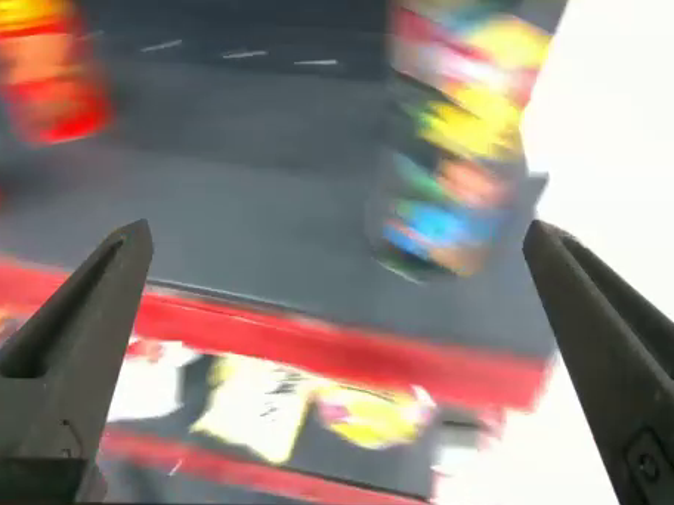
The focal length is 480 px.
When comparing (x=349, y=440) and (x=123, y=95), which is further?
(x=349, y=440)

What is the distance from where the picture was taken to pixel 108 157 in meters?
0.41

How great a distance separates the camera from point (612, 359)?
93 millimetres

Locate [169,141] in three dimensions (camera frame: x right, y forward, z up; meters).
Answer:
(-0.155, 0.432, 0.102)

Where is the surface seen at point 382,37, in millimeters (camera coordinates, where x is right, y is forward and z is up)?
(43, 483, 213)

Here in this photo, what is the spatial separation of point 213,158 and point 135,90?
0.489 feet

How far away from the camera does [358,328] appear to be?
1.025 feet

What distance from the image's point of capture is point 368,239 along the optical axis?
36.1cm

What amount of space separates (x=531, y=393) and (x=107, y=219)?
0.33 m

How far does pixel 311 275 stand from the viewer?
0.34 metres

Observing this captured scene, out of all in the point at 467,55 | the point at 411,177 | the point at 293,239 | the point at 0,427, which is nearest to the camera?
the point at 0,427

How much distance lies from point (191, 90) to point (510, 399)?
409 millimetres

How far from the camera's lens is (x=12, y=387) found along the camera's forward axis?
0.07 metres

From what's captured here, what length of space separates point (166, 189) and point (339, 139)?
16.1 cm

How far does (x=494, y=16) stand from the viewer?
0.21m

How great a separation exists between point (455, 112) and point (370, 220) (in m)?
0.14

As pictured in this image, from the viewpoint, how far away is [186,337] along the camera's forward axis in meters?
0.33

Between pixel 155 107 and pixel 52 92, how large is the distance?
9.3 centimetres

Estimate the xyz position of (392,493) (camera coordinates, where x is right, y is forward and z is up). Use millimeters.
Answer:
(72, 646, -321)

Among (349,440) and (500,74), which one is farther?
(349,440)

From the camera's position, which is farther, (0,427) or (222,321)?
(222,321)

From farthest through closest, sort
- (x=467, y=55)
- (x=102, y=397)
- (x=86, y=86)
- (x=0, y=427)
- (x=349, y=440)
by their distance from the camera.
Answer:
1. (x=349, y=440)
2. (x=86, y=86)
3. (x=467, y=55)
4. (x=102, y=397)
5. (x=0, y=427)

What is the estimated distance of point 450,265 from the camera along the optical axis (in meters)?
0.34
